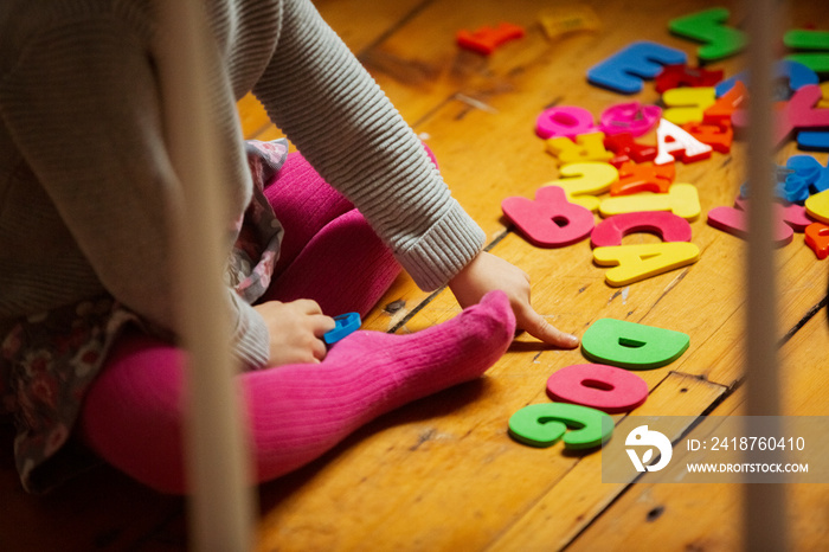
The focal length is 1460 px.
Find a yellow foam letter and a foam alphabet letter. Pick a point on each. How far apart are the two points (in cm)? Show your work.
Yellow foam letter: at (643, 260), depth ≈ 111.7 cm
Foam alphabet letter: at (633, 344), depth ≈ 103.4 cm
Gap across the image ≈ 6.4 cm
Depth gap = 111.7 − 103.4 = 8.3 cm
Total distance = √(gap across the image² + depth gap²) = √(6.4² + 8.3²) = 10.5 cm
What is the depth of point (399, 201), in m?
1.017
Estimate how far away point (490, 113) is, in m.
1.350
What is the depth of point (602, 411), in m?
0.973
